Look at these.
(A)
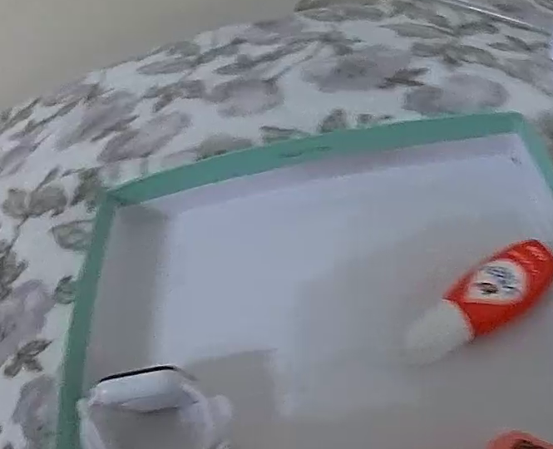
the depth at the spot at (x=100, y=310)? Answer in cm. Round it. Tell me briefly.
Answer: Roughly 24 cm.
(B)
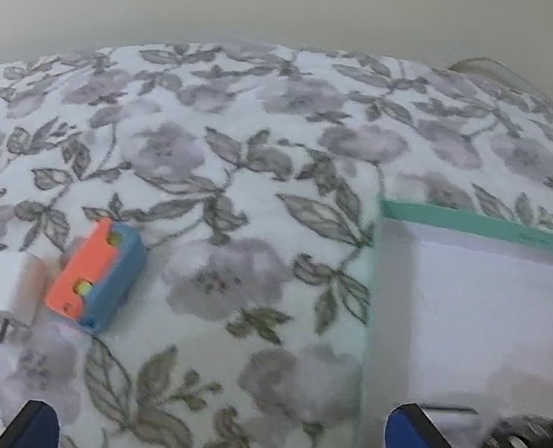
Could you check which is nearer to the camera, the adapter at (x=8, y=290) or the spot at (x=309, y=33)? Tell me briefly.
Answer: It looks like the adapter at (x=8, y=290) is nearer.
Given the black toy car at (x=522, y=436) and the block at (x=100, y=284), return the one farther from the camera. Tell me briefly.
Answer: The farther one is the block.
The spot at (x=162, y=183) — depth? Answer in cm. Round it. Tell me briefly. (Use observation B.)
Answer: That's 30 cm.
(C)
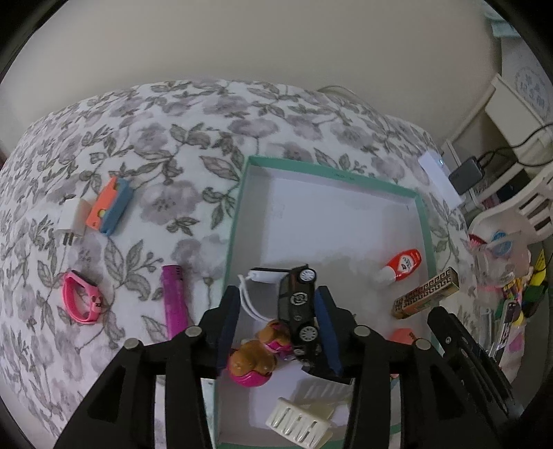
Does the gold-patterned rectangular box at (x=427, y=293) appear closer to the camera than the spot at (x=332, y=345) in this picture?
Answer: No.
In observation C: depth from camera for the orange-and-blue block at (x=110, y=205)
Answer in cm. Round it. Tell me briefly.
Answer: 19 cm.
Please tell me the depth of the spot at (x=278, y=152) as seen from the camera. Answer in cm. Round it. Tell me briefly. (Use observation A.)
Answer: 27 cm, roughly.
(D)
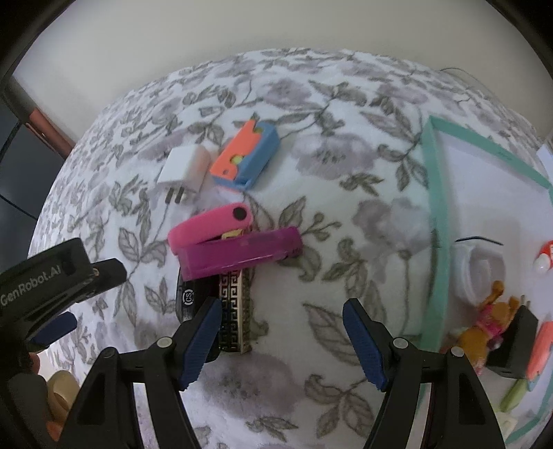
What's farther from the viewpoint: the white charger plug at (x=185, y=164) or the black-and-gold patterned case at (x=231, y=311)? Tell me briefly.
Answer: Farther: the white charger plug
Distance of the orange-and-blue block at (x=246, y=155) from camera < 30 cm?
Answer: Yes.
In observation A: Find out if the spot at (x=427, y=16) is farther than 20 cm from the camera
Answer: Yes.
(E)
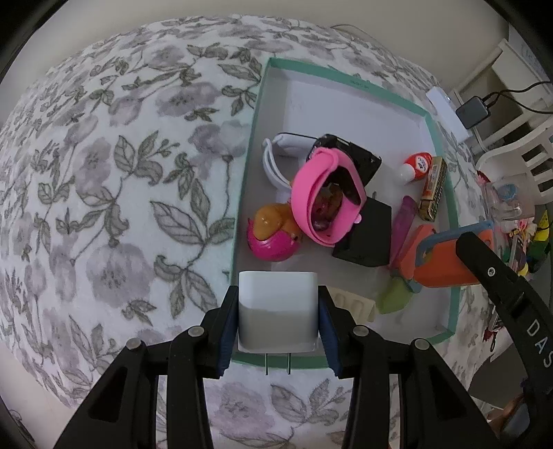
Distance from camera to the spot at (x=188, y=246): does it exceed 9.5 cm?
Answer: Yes.
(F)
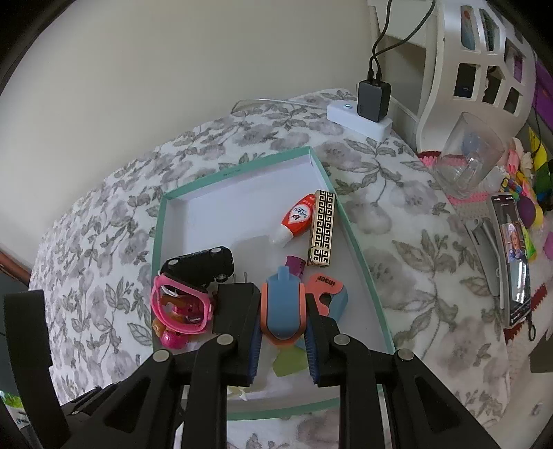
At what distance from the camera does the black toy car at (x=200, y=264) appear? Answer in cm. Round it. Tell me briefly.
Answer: Depth: 19 cm.
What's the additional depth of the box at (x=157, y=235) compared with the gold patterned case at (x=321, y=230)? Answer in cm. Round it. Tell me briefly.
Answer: The box at (x=157, y=235) is 4 cm farther back.
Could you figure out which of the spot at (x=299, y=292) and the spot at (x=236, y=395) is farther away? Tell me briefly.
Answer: The spot at (x=236, y=395) sits farther back.
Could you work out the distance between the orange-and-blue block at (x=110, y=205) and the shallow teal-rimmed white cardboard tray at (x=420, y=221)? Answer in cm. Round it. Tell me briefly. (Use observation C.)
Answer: I get 38 cm.
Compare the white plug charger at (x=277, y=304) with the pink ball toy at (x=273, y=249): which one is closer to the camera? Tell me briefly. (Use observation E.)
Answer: The white plug charger is in front.
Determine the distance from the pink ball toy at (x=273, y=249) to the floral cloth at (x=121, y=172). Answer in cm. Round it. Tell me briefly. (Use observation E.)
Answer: That's roughly 17 cm.
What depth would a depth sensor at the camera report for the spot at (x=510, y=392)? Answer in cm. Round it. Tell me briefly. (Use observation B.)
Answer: Approximately 20 cm.
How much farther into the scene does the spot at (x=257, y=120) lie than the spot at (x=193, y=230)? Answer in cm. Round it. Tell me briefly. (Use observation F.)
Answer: Approximately 10 cm.
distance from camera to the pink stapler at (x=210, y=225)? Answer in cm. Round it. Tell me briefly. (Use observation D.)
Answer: I'd say 12 cm.
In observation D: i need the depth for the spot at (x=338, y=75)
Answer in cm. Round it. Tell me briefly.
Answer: 22 cm or so.
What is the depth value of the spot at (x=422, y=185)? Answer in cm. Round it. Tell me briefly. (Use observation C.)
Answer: 29 cm or so.
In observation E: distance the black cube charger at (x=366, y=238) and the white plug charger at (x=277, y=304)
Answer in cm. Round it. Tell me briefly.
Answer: ~9 cm
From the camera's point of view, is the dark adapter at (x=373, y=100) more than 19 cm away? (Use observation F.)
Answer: Yes.
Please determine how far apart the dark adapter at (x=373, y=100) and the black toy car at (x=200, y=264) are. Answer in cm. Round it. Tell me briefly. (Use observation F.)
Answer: The distance is about 33 cm.
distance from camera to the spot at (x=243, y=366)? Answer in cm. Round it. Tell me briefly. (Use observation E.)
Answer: It's 15 cm away.
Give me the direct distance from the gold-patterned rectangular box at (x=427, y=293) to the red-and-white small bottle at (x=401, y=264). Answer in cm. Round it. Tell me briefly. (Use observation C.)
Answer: About 5 cm apart.
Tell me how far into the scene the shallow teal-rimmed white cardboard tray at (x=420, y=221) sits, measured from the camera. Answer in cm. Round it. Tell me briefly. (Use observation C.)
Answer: Around 24 cm.
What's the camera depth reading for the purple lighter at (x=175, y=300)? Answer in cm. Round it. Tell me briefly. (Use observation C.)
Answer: Roughly 17 cm from the viewpoint.
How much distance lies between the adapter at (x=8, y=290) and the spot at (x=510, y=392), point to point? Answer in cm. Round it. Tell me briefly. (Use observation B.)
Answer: About 30 cm apart.
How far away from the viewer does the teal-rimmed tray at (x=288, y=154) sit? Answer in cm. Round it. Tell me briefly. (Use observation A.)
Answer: The teal-rimmed tray at (x=288, y=154) sits about 27 cm away.
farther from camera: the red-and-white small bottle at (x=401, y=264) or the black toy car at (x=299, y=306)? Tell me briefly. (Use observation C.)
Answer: The red-and-white small bottle is more distant.
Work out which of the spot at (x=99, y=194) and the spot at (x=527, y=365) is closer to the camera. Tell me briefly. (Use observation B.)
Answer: I'd say the spot at (x=527, y=365).
